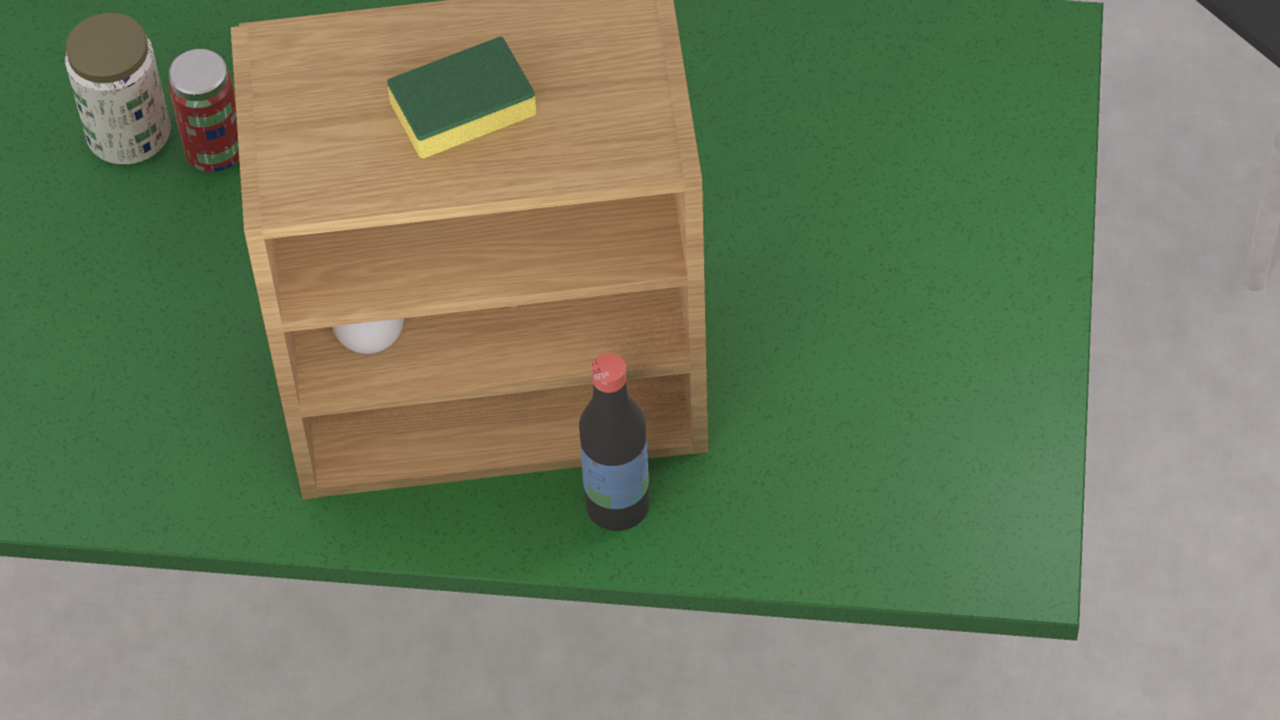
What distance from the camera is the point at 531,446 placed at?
10.346 ft

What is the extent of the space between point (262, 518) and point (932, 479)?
626mm

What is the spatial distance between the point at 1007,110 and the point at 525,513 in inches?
26.11

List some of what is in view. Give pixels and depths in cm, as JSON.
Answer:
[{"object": "jar", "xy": [117, 88], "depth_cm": 326.1}]

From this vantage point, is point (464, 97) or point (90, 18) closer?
point (464, 97)

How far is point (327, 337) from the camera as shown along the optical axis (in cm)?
306.0

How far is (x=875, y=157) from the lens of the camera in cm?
334.6

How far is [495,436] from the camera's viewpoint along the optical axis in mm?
3161

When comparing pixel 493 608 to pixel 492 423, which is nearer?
pixel 492 423

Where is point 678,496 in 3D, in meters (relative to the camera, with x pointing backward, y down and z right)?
(-3.136, 0.127, 0.036)

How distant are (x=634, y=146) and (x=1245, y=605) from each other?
1.459 meters

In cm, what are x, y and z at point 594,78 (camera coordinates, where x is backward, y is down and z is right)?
(-286.4, -24.0, -3.9)

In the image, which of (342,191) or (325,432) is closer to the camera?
(342,191)

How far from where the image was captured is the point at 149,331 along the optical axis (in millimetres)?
3255

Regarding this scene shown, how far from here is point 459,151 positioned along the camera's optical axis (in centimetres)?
282.5

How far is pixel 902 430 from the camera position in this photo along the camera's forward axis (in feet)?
10.396

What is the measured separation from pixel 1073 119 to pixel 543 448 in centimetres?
65.2

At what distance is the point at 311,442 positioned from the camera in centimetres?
313.7
